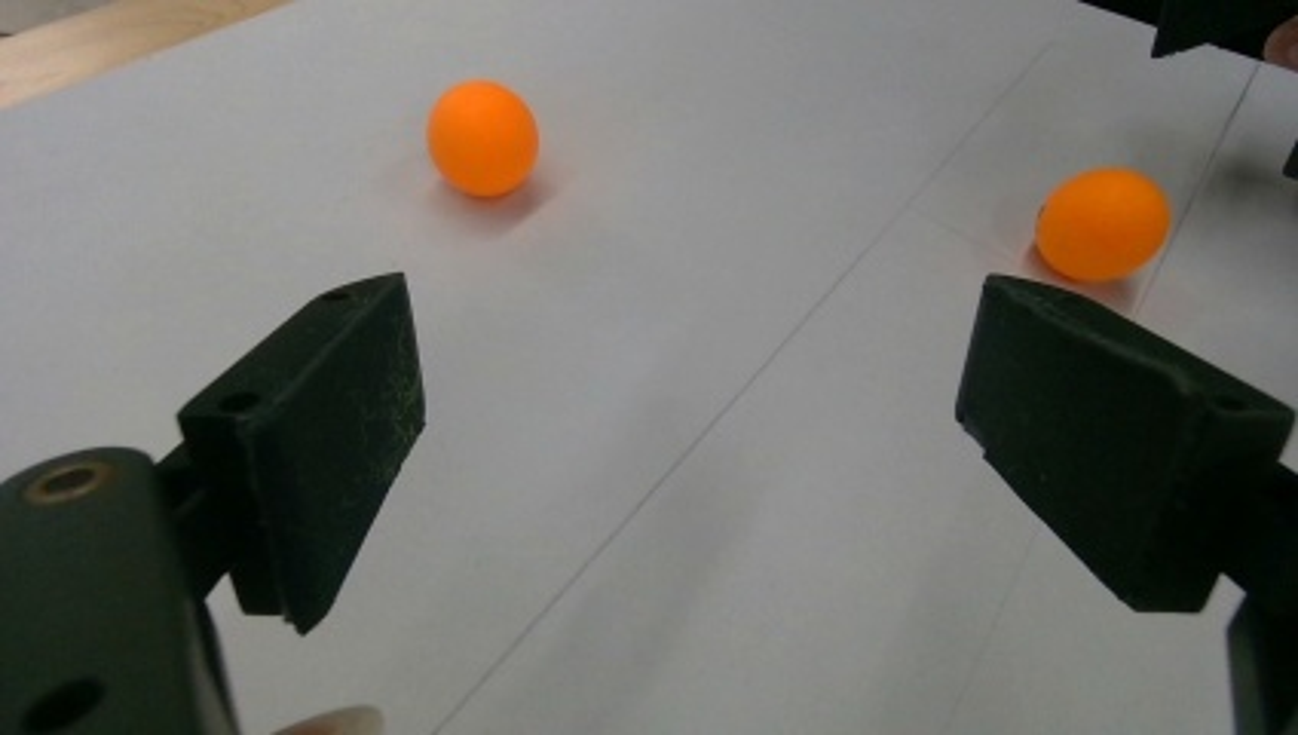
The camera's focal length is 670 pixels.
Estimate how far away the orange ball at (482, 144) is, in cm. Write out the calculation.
True size ~ 3.8 cm
Edges: (482, 81), (482, 194)
Apparent size = 194 - 81 = 113 px
Depth = focal length * true size / apparent size = 670 * 3.8 / 113 = 22.5 cm
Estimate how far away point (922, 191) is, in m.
0.28
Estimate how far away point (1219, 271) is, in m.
0.26
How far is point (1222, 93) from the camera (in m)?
0.35
